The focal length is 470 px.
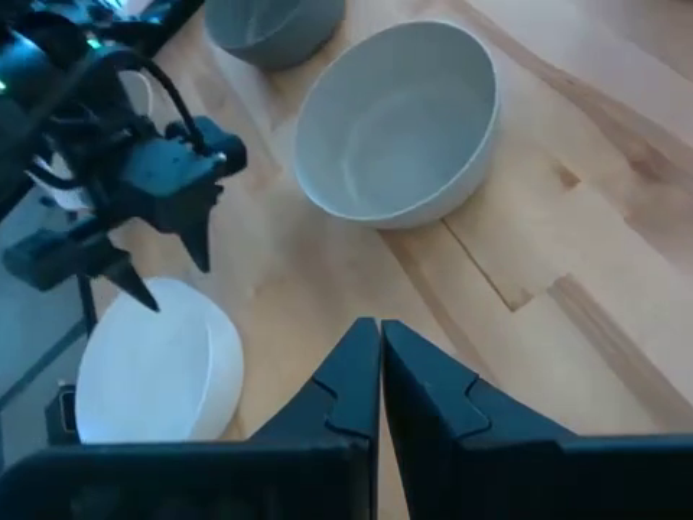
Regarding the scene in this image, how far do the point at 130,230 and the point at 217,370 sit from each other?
271mm

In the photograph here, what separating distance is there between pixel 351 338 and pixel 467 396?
0.095ft

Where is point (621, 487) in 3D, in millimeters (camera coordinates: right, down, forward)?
(22, 18, 37)

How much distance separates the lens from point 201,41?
0.595 m

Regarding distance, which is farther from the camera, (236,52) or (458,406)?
(236,52)

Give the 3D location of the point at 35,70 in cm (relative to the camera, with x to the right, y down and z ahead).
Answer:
(-15.5, -9.5, 23.2)

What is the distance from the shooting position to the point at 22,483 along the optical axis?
0.035m

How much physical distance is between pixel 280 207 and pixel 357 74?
5.32 inches

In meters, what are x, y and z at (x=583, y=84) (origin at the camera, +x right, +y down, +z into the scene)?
(0.166, -0.123, 0.329)

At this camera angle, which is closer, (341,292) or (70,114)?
(70,114)

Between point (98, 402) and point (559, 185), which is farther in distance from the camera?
point (98, 402)

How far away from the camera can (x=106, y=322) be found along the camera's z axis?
42.0 cm

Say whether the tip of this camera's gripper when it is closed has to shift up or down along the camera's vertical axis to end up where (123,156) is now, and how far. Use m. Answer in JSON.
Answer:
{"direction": "up", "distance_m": 0.084}

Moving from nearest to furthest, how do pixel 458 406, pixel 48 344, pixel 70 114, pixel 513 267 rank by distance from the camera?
pixel 458 406 → pixel 70 114 → pixel 513 267 → pixel 48 344

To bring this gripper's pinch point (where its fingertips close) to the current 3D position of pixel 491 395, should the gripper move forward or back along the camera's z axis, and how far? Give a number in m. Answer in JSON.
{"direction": "back", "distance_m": 0.038}

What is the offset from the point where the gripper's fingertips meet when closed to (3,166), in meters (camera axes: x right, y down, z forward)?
(-0.179, -0.064, 0.120)

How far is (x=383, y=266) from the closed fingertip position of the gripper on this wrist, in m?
0.257

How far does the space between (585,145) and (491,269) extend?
0.104 m

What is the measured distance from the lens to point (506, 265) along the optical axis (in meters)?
0.319

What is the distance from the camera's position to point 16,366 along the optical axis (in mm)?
2165

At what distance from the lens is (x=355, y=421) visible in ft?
0.205

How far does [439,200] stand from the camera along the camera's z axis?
29.8 centimetres

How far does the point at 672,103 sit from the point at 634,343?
0.155m

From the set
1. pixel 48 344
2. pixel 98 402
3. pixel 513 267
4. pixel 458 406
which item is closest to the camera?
pixel 458 406

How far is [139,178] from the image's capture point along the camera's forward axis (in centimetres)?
29.1

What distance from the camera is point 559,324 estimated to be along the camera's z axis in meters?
0.291

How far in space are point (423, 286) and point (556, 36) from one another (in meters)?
0.212
